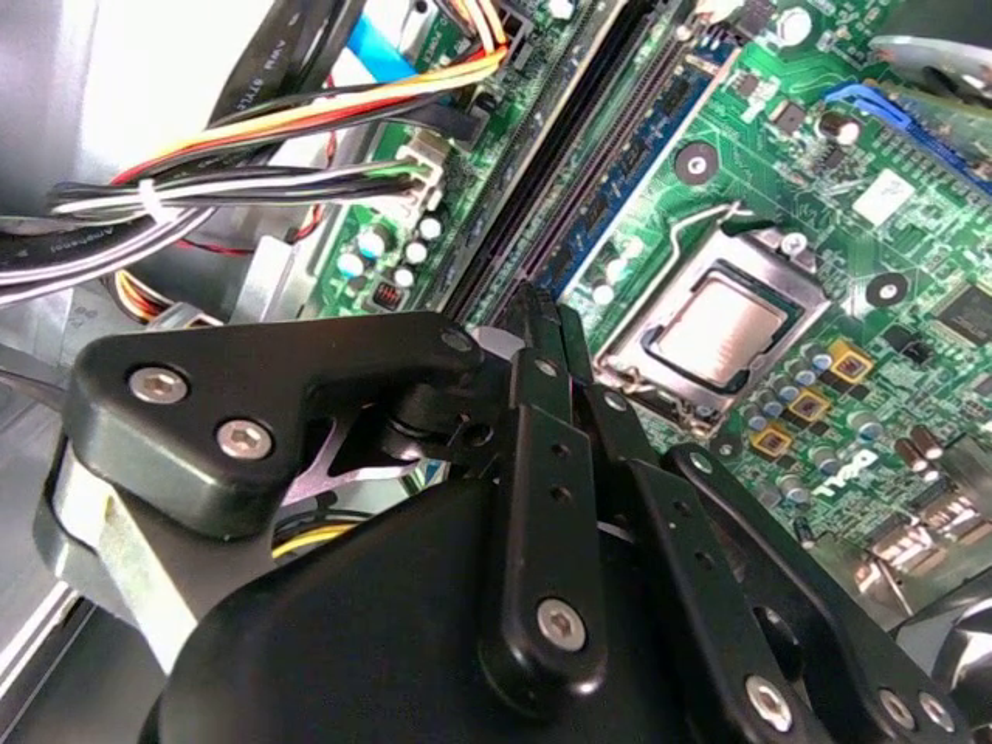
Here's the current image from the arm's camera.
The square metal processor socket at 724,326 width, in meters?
roughly 0.032 meters
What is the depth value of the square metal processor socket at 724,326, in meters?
Approximately 0.193 meters.
